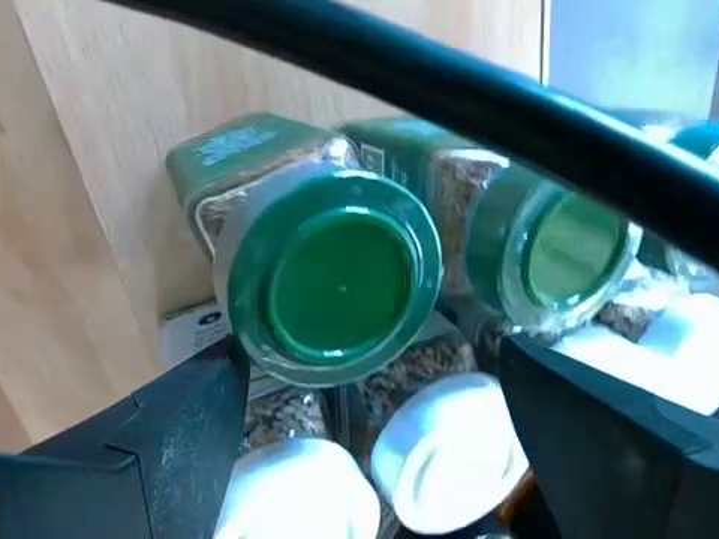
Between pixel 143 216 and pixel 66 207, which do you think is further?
pixel 66 207

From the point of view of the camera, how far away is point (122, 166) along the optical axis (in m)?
0.164

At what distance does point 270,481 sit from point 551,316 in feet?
0.250

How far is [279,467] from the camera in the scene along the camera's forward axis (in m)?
0.108

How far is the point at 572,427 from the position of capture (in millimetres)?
81

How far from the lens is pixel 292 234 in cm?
8.2

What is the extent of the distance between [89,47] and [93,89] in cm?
1.3

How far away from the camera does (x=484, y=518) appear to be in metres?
0.157

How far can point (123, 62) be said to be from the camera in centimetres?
15.3

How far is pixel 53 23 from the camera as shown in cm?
14.2

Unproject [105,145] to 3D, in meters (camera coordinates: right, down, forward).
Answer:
(-0.087, -0.042, 0.160)

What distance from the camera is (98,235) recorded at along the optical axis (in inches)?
8.28

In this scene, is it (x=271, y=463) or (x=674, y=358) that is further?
(x=674, y=358)

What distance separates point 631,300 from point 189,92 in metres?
0.162

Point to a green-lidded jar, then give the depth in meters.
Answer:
[330,285], 0.088 meters

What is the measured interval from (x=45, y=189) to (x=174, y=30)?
92 millimetres

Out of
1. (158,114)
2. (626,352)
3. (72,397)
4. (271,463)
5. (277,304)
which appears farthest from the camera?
(72,397)

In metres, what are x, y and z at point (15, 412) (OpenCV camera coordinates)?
(-0.166, 0.069, 0.222)
